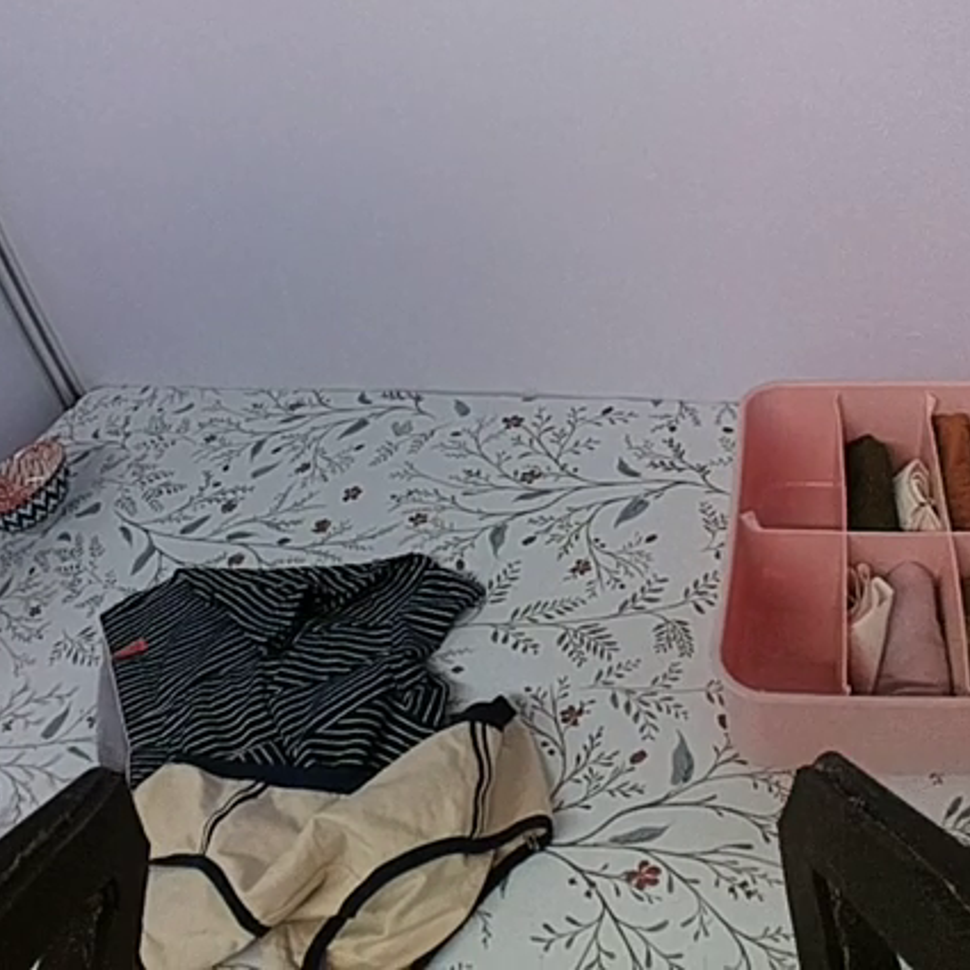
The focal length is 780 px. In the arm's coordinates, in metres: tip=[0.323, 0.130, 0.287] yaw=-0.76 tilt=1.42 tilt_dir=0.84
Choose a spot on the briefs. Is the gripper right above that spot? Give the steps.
Briefs: at (462, 879)
Where the gripper would land: below the picture
Offset right in the picture ≈ -0.066 m
Offset up in the picture ≈ 0.096 m
Picture right, in the arm's axes = (cos(yaw), sin(yaw)) = (cos(-0.76), sin(-0.76)) = (0.725, -0.689)
Picture up, in the arm's axes = (-sin(yaw), cos(yaw)) = (0.689, 0.725)
Move = offset right * picture right + offset up * picture up = -0.066 * (0.725, -0.689) + 0.096 * (0.689, 0.725) = (0.018, 0.115) m
New position = tip + move = (0.323, 0.130) + (0.018, 0.115) = (0.341, 0.245) m
Length of the move = sqrt(0.018^2 + 0.115^2) = 0.116 m
Lined up (within 0.02 m)? 0.116 >= 0.02, so no
